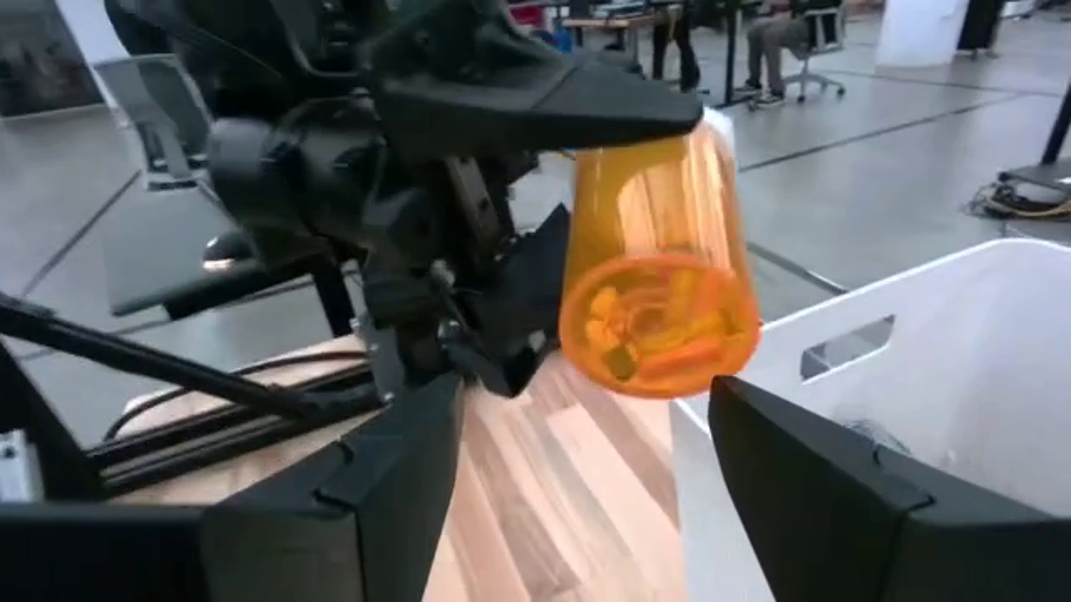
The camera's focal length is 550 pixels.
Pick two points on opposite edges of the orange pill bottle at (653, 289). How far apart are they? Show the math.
True size ~ 6.1 cm
Edges: (631, 146), (670, 396)
Size in the image = sqrt((670 - 631)**2 + (396 - 146)**2) = 253 px
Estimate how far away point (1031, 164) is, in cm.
339.0
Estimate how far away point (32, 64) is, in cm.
499.7
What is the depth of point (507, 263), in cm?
20.3
